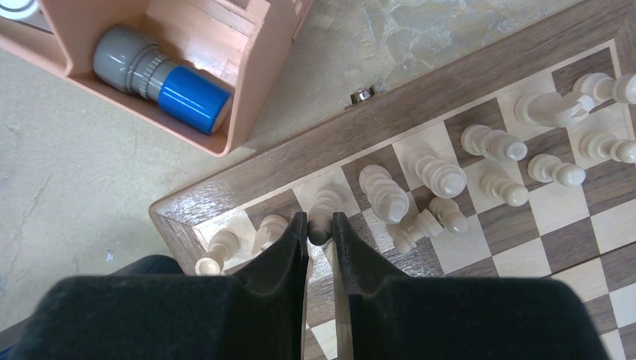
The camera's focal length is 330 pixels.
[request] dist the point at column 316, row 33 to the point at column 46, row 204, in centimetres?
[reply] About 20.7 centimetres.
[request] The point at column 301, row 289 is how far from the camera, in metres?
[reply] About 0.098 metres.
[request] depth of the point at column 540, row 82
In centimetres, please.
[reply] About 17.2 centimetres.
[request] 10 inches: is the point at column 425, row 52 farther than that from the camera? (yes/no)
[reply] No.
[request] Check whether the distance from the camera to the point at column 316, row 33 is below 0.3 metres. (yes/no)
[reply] Yes.
